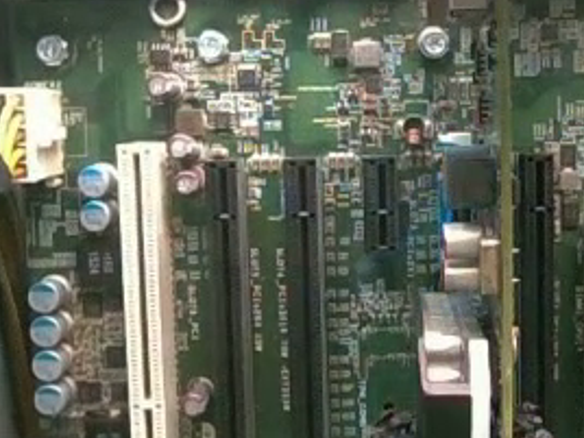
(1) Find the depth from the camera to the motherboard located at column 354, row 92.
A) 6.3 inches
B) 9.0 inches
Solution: B
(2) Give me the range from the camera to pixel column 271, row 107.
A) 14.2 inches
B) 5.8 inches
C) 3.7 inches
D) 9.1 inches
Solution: D
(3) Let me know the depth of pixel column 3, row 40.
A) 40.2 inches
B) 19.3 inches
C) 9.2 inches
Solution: C
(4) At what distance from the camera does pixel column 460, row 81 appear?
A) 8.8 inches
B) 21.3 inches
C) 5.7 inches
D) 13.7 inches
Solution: A
